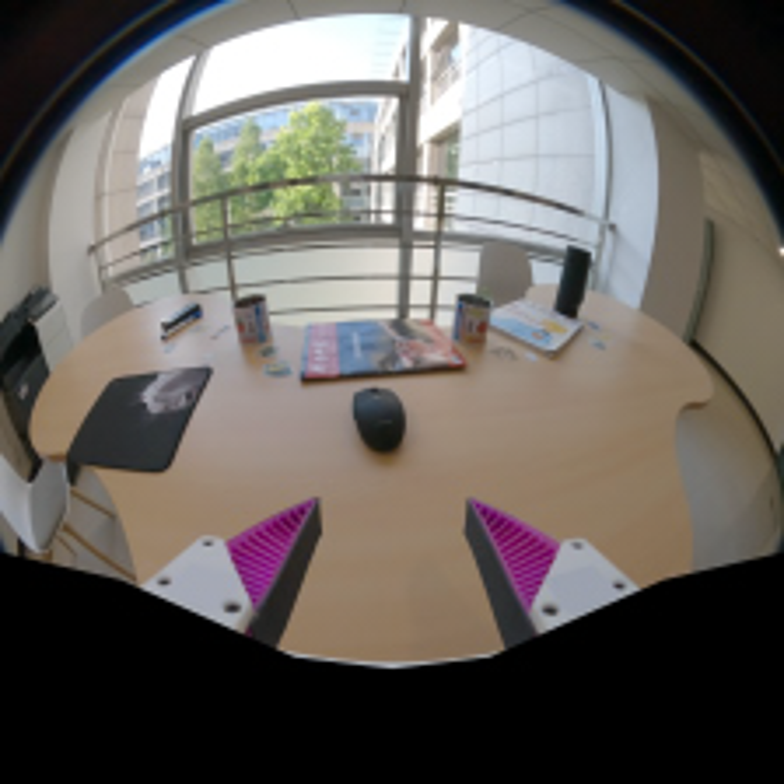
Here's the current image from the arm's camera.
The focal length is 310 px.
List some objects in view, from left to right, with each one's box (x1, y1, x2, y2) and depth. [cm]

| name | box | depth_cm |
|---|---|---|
| mug | [234, 294, 273, 343] | 52.5 |
| magazine | [301, 318, 466, 382] | 56.1 |
| black computer mouse | [354, 388, 406, 452] | 35.5 |
| mug | [452, 294, 494, 343] | 55.0 |
| white chair | [476, 242, 532, 308] | 143.5 |
| magazine | [490, 298, 581, 354] | 65.3 |
| black cylindrical speaker | [553, 245, 592, 318] | 69.6 |

